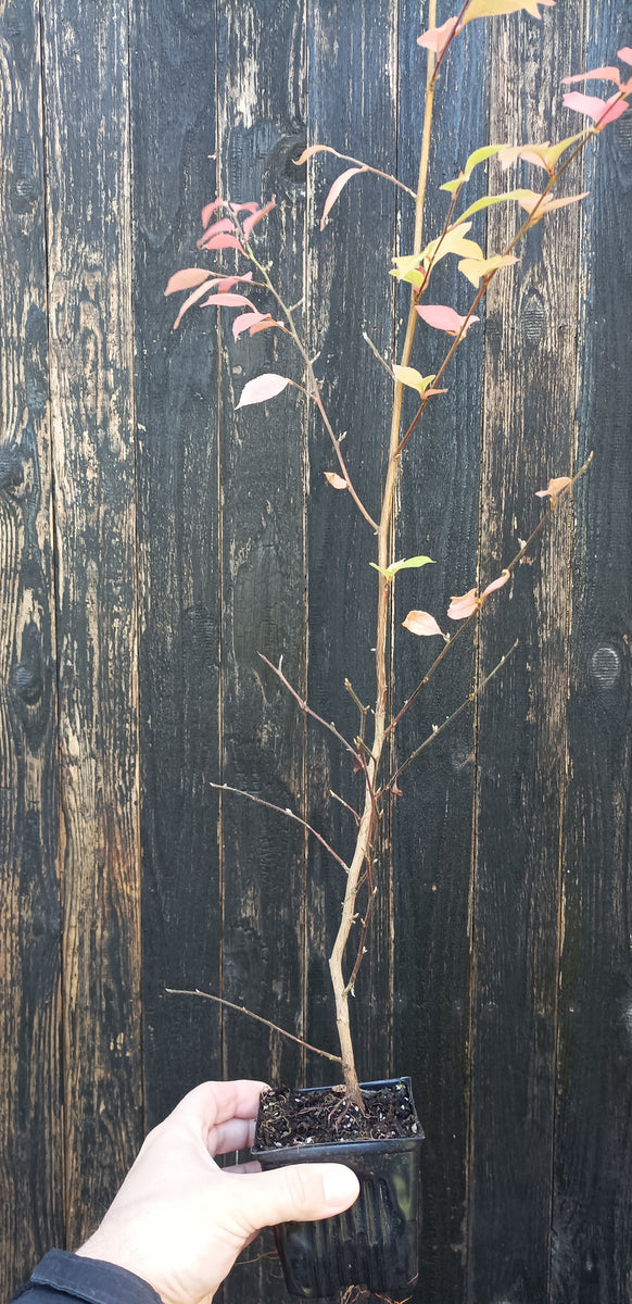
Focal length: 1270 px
Query: Is the black plastic nursery pot seen at x=361, y=1226 located more distant from the camera compared to the point at x=356, y=650? (yes/no)
Result: no
Query: How distant is the black plastic nursery pot seen at x=361, y=1226 from the point at x=173, y=1025? Roughly is fine.
Result: 11 inches
Query: What's the depth of the point at x=173, y=1025 in this frame? Roughly is fine.
Result: 37 inches
Query: Report the point-to-point distance between the point at x=356, y=650 and the point at x=453, y=579. Roughly is fine.
Result: 3 inches
Query: Give me the depth of the point at x=453, y=579. Roughly is fine.
Result: 36 inches
Query: Depth estimate for the point at x=133, y=697, please. Roughly is fine.
Result: 37 inches
